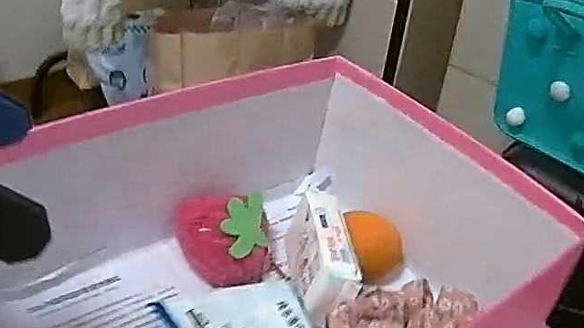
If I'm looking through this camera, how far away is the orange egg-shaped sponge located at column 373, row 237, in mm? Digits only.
411

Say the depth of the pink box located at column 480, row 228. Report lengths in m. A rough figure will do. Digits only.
0.37

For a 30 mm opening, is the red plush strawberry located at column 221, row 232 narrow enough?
no

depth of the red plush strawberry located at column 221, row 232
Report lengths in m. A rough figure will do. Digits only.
0.40

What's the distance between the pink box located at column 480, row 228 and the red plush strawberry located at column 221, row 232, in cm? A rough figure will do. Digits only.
15

